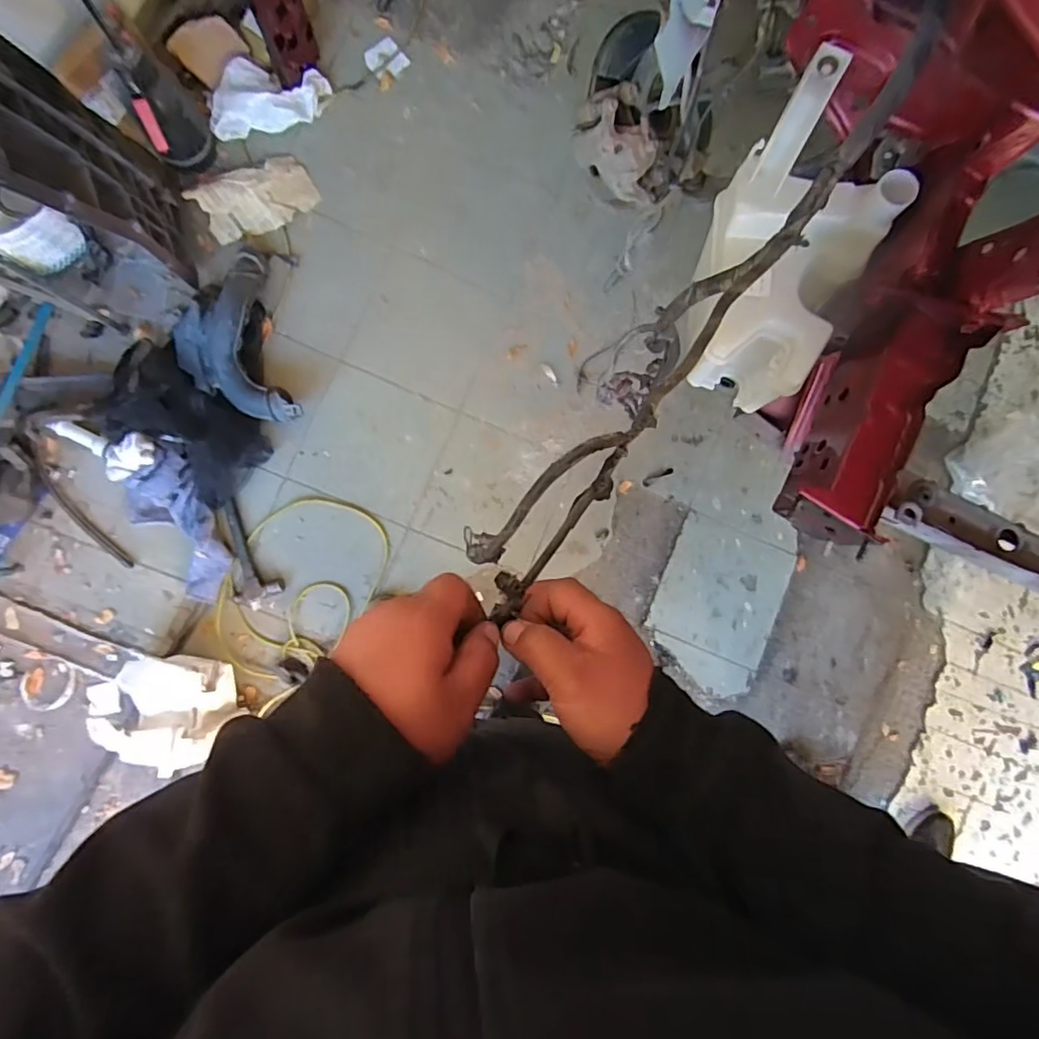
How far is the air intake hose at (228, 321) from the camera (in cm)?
131.3
